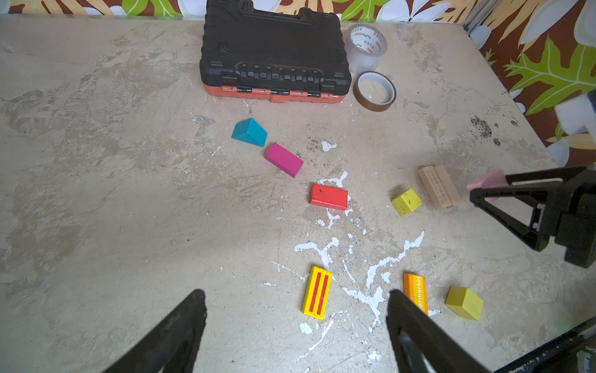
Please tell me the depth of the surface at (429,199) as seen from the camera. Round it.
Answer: 39 centimetres
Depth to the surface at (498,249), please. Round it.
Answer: 38 centimetres
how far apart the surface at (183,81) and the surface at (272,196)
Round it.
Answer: 26 centimetres
